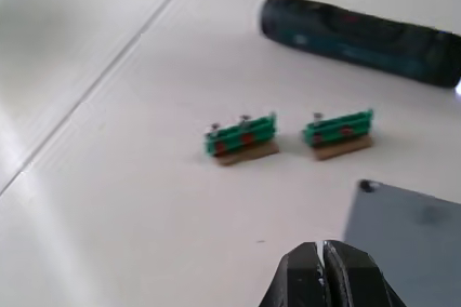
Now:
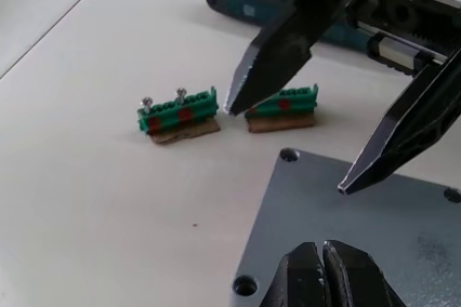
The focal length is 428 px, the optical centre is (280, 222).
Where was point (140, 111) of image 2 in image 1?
[207, 135]
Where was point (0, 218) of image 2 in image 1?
[87, 235]
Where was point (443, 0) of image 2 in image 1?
moved
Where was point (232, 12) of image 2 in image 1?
[285, 40]
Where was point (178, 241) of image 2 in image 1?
[247, 257]
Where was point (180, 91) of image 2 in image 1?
[244, 117]
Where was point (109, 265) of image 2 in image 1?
[187, 279]
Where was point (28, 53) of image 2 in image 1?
[100, 81]
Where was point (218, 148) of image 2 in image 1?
[278, 170]
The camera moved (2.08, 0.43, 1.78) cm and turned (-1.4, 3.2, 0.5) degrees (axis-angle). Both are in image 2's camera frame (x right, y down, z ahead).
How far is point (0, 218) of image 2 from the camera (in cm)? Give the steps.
In image 1: (87, 235)
Lens distortion: small
Without the rotation = (87, 235) rotated by (1.4, -3.2, -0.5) degrees = (58, 227)
Disparity in x = 58 − 0 = 58 px
Pixels from centre = 58 − 280 = -222 px
Depth = (focal length × move right − pixels from centre × move ahead) / disparity = (428 × 2.08 − (-222) × 1.78) / 58 = (890.24 − (-395.16)) / 58 = 1285.4 / 58 = 22.2 cm
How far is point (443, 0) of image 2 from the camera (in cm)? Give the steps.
In image 1: it moved, so can't triangulate
Estimated depth ≈ 14.7 cm
